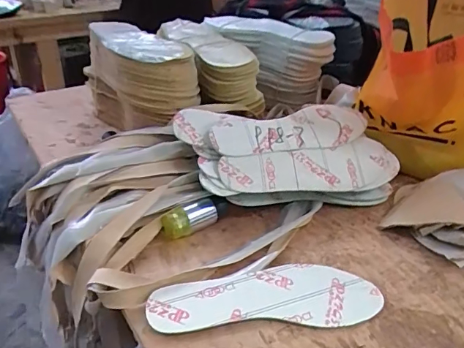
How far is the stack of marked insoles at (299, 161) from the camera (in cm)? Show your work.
Edge pixels: (197, 154), (395, 155)
Physical size ≈ 25.4 cm
Apparent size = √((395 - 197)² + (155 - 154)²) = 198 px
Focal length ≈ 440 px
Depth = focal length · physical size / apparent size = 440 · 25.4 / 198 = 56.4 cm
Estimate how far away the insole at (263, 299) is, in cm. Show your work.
Edge pixels: (144, 305), (383, 296)
Physical size ≈ 23.3 cm
Apparent size = √((383 - 144)² + (305 - 296)²) = 239 px
Depth = focal length · physical size / apparent size = 440 · 23.3 / 239 = 42.9 cm
